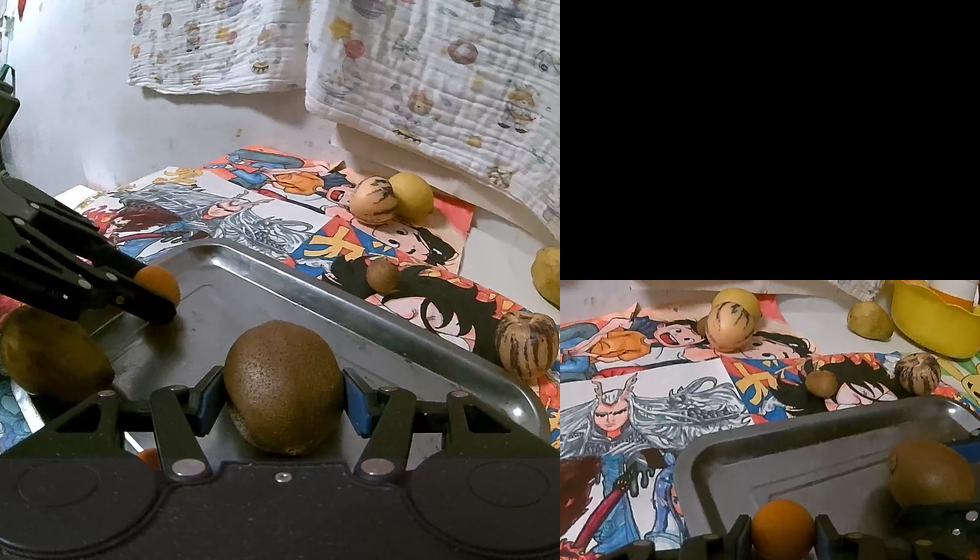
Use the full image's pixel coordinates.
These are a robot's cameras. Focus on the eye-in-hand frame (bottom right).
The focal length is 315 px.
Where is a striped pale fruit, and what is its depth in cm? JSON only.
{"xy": [732, 326], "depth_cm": 30.3}
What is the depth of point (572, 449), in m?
0.185
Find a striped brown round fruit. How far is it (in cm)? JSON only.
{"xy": [918, 373], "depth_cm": 30.9}
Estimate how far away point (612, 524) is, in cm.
15.4
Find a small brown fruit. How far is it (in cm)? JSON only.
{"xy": [821, 384], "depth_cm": 28.0}
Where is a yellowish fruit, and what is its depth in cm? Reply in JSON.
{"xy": [870, 321], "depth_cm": 41.2}
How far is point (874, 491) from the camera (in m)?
0.216
